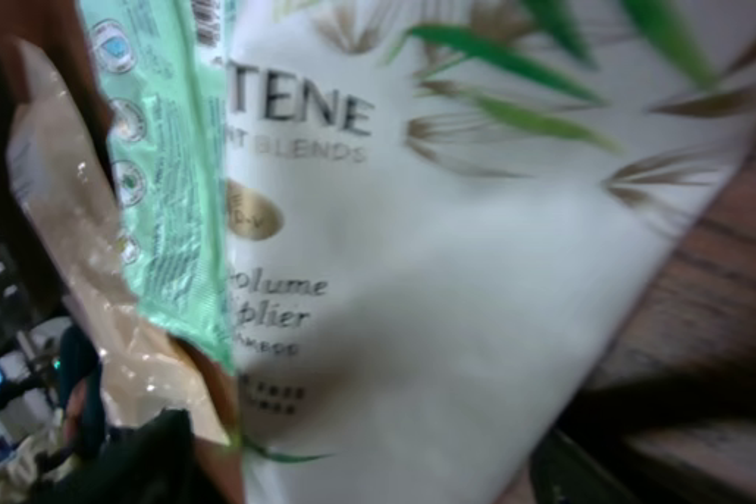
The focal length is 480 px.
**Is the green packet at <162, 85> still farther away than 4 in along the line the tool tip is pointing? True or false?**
false

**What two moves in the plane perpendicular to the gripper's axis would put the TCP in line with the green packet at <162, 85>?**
left: 4.6 cm, up: 6.3 cm

